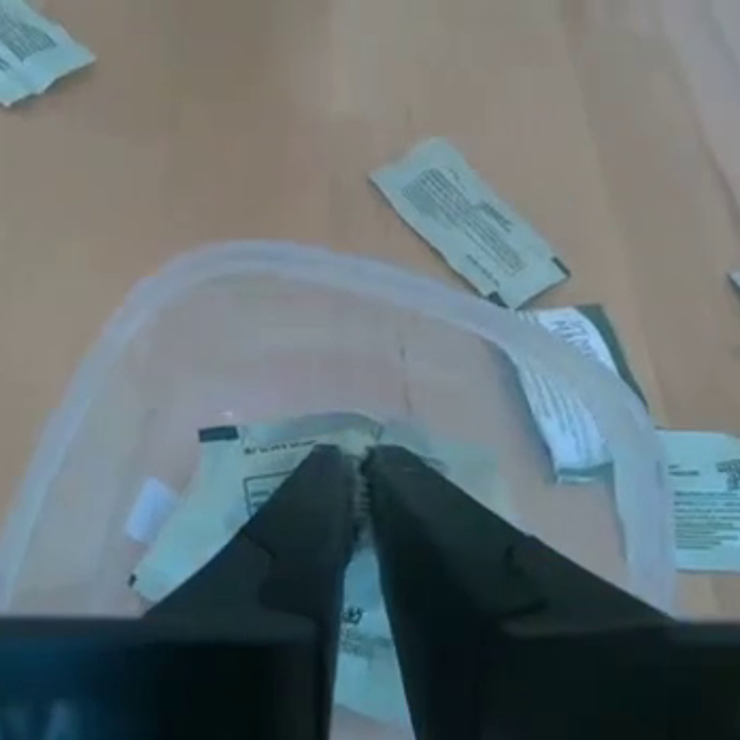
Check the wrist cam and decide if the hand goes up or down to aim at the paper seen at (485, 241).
up
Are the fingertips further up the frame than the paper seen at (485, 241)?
no
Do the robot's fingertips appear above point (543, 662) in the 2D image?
yes
